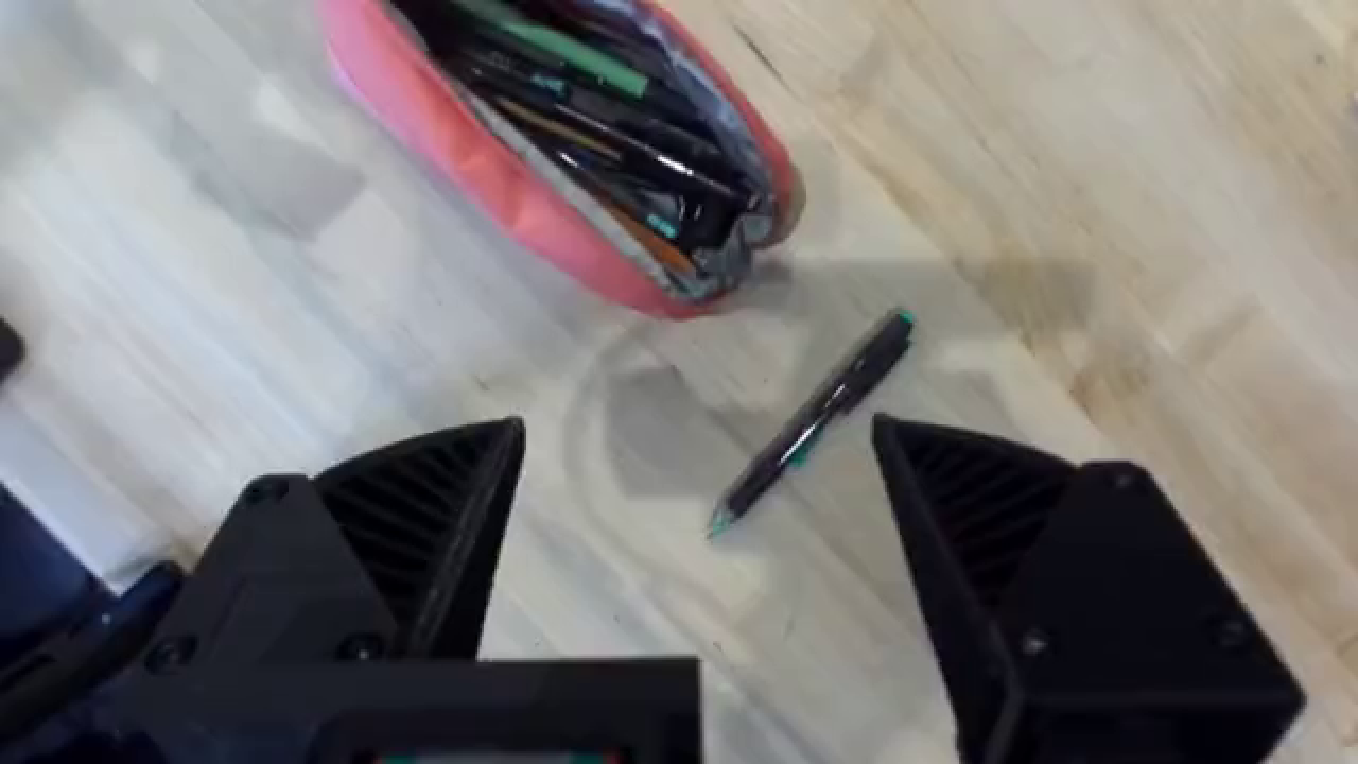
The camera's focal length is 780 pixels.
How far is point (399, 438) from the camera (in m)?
0.402
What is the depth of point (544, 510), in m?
0.401
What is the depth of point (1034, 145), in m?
0.357
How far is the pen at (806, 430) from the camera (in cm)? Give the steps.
Actual span ≈ 14.8 cm
Endpoints: (709, 537), (911, 317)
Span in the image = √((911 − 709)² + (537 − 317)²) = 299 px
Distance from the camera = focal length × actual span / span in the image = 780 × 14.8 / 299 = 38.6 cm
